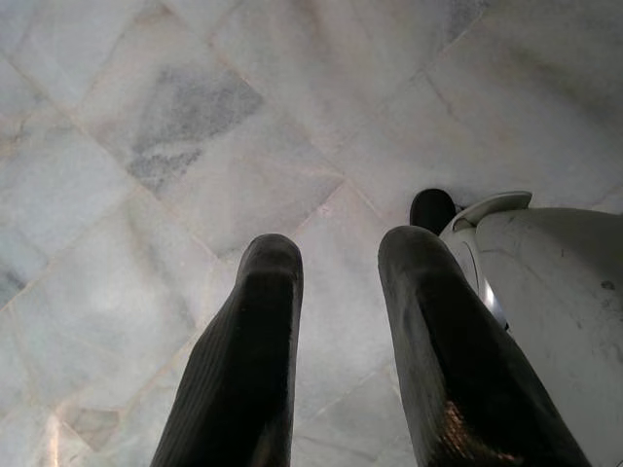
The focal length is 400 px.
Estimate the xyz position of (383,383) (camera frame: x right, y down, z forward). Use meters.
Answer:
(0.112, 0.248, 0.650)

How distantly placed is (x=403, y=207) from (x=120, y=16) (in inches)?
21.73

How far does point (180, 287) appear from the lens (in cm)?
68.0

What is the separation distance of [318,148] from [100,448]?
0.684m

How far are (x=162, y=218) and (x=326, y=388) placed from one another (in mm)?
398

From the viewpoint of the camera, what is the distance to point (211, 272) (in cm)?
67.0

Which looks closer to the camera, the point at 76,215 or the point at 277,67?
the point at 277,67

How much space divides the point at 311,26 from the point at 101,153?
1.331 ft

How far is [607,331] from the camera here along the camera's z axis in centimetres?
12.8

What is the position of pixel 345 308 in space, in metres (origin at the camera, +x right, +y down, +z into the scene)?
(0.049, 0.123, 0.646)

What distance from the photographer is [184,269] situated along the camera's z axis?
0.675 m

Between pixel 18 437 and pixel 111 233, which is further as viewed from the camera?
pixel 18 437

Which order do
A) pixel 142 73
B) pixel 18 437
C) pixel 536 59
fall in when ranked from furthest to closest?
1. pixel 18 437
2. pixel 142 73
3. pixel 536 59

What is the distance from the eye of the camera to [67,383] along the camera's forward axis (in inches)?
28.91

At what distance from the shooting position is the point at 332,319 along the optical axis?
65.0 cm

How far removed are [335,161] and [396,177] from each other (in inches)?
3.85

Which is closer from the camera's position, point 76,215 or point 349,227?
point 349,227

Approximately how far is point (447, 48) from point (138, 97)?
49.2 cm

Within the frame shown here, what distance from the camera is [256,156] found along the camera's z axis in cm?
63.6

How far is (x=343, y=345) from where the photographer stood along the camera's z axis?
0.652m

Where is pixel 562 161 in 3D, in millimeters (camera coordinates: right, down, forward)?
(363, -106, 578)

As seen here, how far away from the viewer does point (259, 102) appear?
0.626 m

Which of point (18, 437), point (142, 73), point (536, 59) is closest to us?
point (536, 59)
